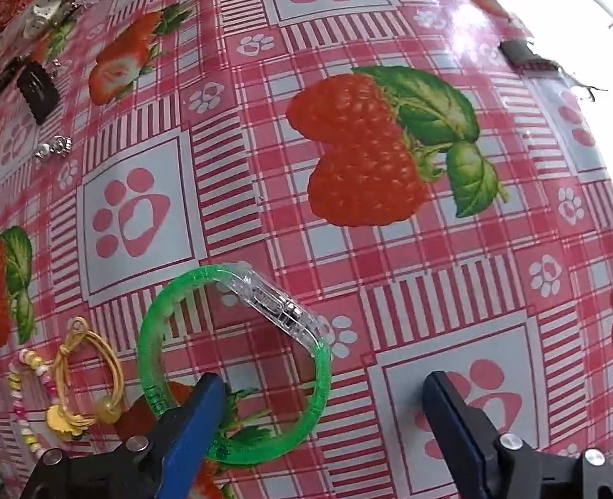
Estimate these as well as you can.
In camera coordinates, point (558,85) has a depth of 0.128 m.
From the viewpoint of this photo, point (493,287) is 0.113 m away.
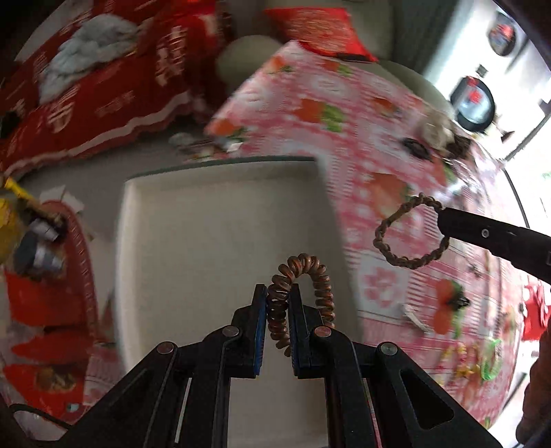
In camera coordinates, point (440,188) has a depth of 0.279 m.
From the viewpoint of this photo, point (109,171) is 0.818 m away.
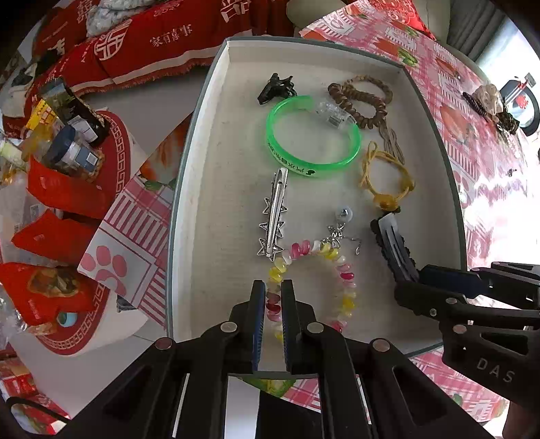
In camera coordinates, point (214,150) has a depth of 0.161 m.
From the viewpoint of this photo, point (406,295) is 0.117 m away.
